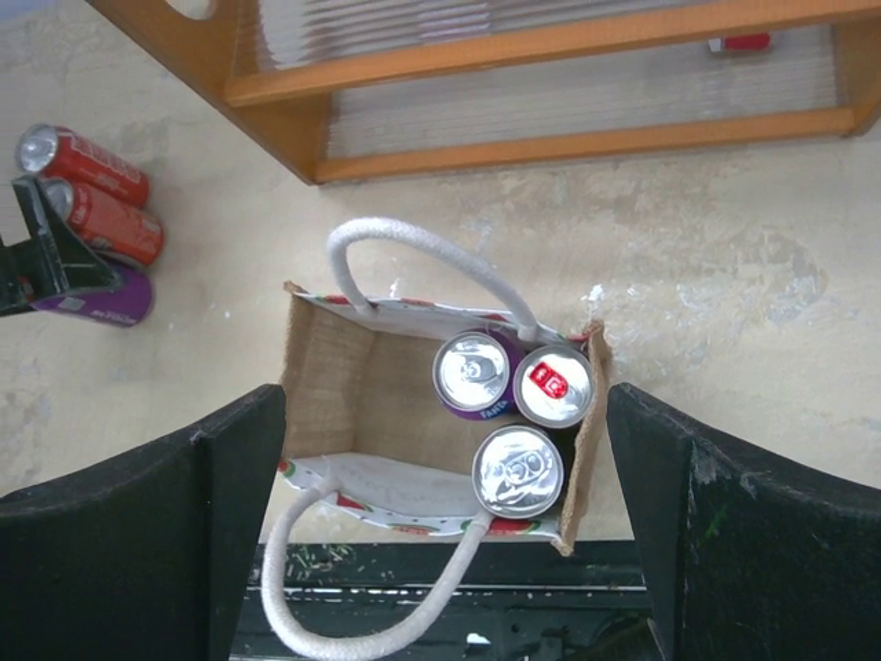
Is the purple can at (475, 364) left or right of the gripper, and by how much?
Answer:
right: 0.7 inches
From the wrist camera view, how far is the canvas bag at (375, 446) from the fingertips?
Answer:
14.2 inches
Need depth of the purple can at (475, 364) from the camera.
Answer:
14.5 inches
